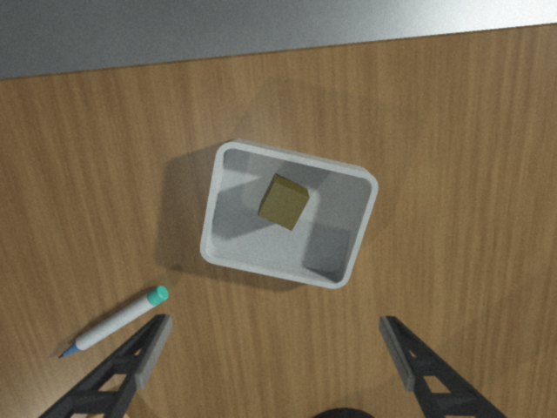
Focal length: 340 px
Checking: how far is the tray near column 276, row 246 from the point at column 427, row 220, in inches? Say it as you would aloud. five inches
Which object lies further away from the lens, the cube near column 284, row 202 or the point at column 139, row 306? the point at column 139, row 306
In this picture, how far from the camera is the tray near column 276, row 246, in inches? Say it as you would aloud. twelve inches
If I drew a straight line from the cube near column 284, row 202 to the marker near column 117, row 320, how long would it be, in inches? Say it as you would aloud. seven inches
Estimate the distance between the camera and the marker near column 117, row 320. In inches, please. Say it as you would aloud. twelve inches
